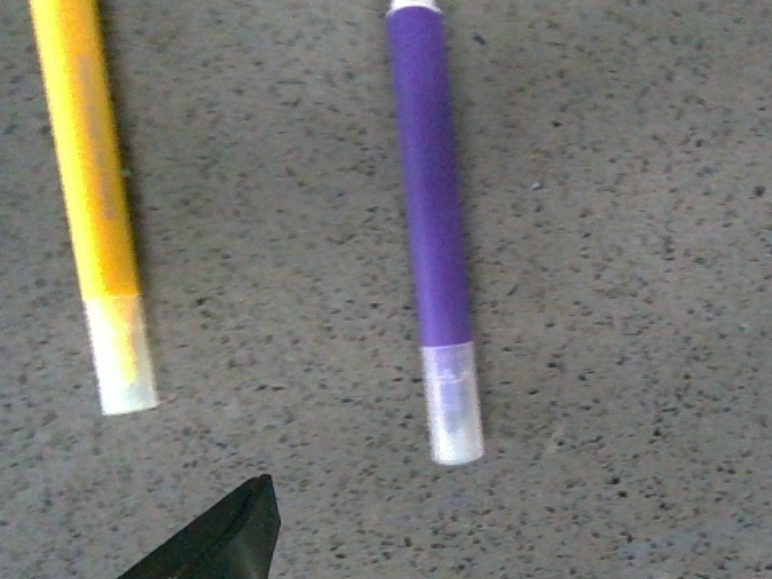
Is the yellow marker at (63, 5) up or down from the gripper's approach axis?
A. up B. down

A

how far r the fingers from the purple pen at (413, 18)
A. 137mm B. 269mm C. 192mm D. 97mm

A

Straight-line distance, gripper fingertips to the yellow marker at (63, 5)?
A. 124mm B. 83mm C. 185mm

C

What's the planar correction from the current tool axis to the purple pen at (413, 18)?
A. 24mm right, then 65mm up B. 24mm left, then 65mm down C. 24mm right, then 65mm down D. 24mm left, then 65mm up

D

